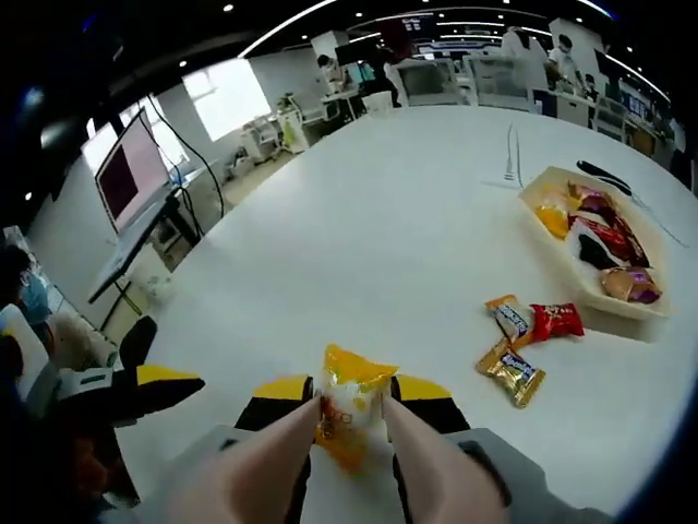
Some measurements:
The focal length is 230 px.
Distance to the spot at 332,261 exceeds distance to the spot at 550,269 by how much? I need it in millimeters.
~82 millimeters.

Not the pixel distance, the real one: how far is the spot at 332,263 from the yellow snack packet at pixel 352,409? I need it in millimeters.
~142 millimeters.

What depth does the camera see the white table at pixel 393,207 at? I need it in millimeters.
~255 millimeters.

